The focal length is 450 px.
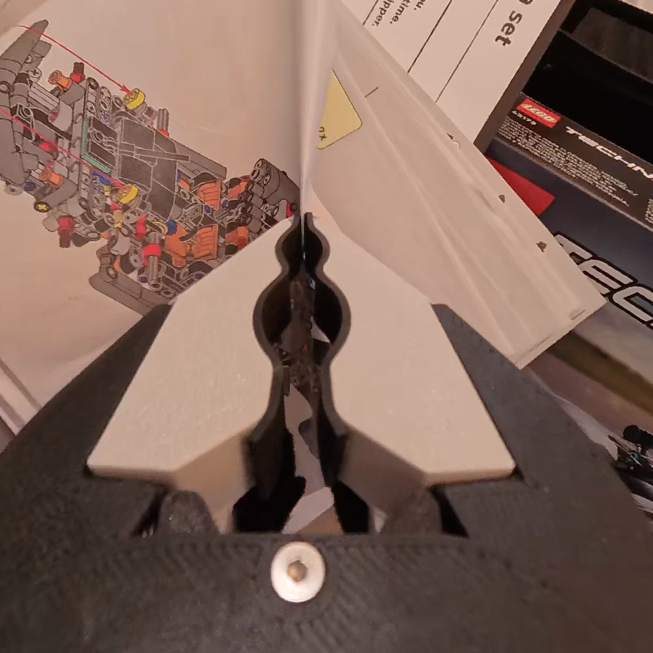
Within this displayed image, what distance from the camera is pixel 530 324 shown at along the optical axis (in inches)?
8.00

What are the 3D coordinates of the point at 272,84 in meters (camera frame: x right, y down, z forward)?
(-0.021, -0.092, 0.157)

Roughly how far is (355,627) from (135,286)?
0.145m

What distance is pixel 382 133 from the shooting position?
0.192 m

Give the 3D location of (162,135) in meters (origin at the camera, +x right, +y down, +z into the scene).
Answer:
(-0.062, -0.073, 0.158)

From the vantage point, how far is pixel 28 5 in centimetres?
16.8

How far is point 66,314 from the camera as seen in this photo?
0.161 m

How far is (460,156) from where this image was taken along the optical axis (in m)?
0.194

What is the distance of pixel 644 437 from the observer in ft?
0.784

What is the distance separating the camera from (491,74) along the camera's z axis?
19.0cm

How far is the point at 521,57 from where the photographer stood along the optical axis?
188 millimetres

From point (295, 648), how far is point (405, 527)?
0.064 ft

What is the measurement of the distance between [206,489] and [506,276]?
0.169 m

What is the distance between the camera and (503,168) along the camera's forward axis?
0.656ft

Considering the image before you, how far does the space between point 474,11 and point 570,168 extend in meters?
0.083

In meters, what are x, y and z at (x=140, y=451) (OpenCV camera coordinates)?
(-0.027, 0.018, 0.068)
